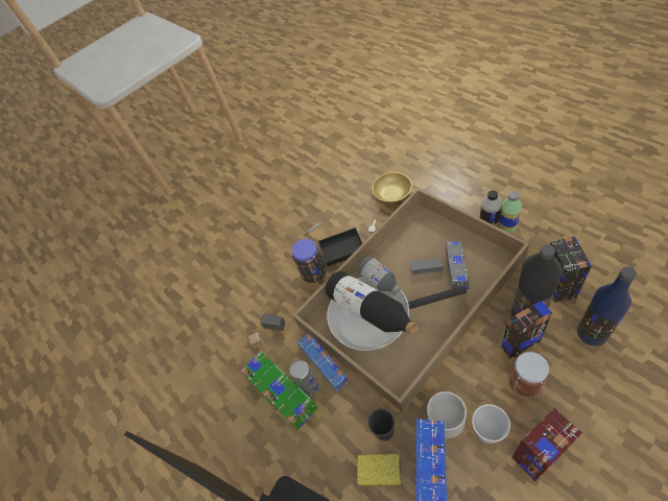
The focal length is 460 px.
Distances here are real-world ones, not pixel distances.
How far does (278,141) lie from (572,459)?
1504 millimetres

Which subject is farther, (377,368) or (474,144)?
(474,144)

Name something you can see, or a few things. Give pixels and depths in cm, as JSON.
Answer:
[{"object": "can", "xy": [304, 377], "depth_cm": 117.2}, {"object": "box", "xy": [323, 362], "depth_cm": 128.5}, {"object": "jar", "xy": [528, 374], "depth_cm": 108.7}]

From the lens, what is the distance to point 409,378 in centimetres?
124.9

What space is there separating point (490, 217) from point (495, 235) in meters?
0.066

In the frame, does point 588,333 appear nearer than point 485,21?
Yes

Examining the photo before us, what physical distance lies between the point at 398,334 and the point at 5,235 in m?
1.695

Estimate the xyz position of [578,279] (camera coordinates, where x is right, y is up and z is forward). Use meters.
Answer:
(0.641, -0.075, 1.207)

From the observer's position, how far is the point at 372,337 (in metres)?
1.334

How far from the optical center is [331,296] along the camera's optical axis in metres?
1.344

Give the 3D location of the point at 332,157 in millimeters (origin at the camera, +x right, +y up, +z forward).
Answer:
(-6, 368, 1817)

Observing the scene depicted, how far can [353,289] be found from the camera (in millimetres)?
1276

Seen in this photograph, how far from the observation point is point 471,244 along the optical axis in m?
1.458

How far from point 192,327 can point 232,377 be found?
9.34 inches

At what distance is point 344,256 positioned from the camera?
4.927ft

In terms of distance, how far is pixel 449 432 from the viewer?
1.104 metres

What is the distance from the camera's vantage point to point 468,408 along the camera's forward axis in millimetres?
1179

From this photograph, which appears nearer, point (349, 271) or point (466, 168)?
point (349, 271)
